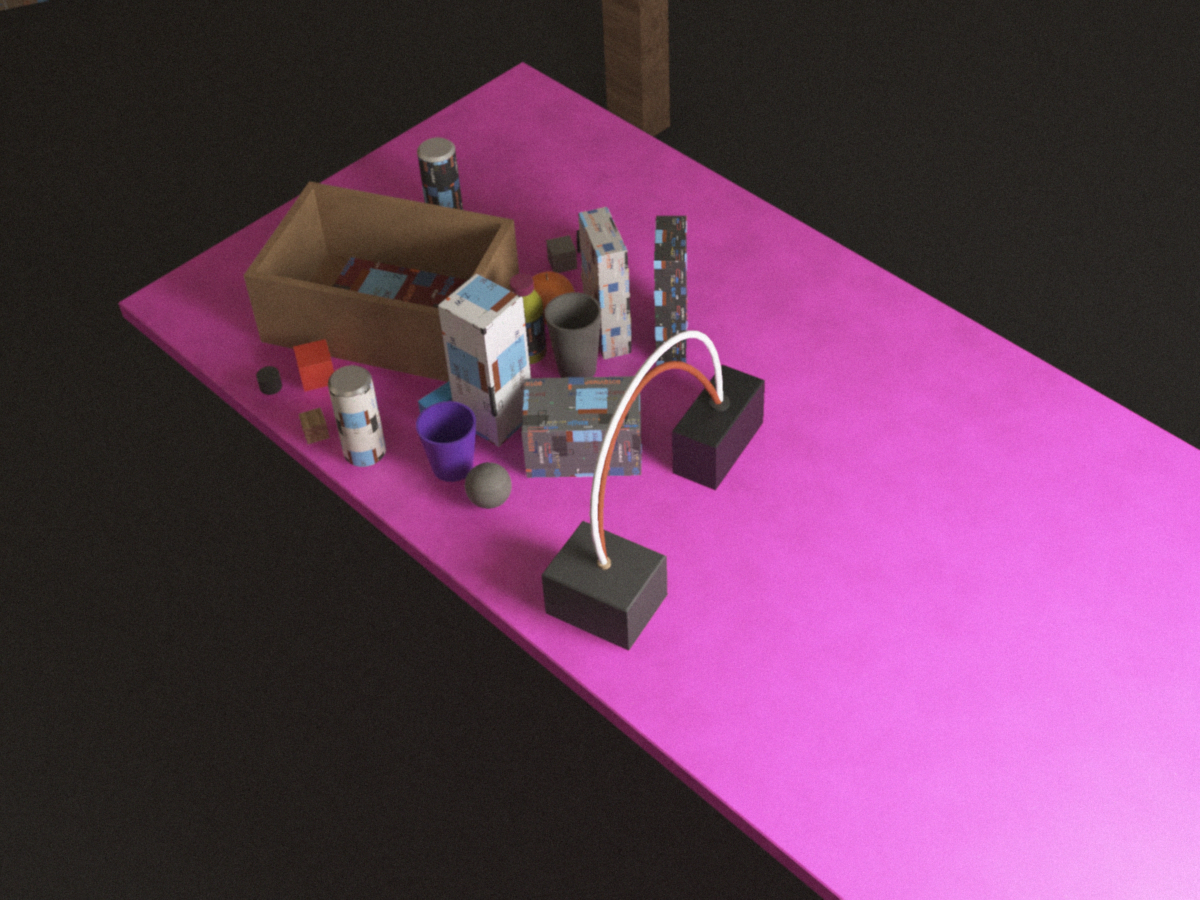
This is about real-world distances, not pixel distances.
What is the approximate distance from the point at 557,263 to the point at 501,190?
0.206 meters

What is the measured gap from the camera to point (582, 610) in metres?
1.899

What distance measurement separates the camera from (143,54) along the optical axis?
4.188m

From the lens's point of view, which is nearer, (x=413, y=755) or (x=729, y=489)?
(x=729, y=489)

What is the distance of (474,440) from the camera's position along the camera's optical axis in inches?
81.35

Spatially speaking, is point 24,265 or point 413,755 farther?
point 24,265

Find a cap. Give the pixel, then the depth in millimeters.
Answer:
[269,380], 2194 millimeters

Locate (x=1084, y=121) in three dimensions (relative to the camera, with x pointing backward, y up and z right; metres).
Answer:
(-3.845, 0.749, 1.104)

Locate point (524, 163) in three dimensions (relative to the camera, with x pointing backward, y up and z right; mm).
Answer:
(-2515, 427, -113)

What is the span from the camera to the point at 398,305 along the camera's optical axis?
2.138 m

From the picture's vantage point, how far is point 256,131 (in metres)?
3.954

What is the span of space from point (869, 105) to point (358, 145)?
3.899 ft

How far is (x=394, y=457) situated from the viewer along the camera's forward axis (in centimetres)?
212.5

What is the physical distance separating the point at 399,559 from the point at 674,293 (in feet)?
3.687

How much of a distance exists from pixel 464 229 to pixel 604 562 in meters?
0.598

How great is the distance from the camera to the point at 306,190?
230.2 centimetres

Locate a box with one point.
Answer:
[670, 284]

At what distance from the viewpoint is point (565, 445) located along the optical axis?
2046 mm

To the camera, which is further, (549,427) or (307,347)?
(307,347)
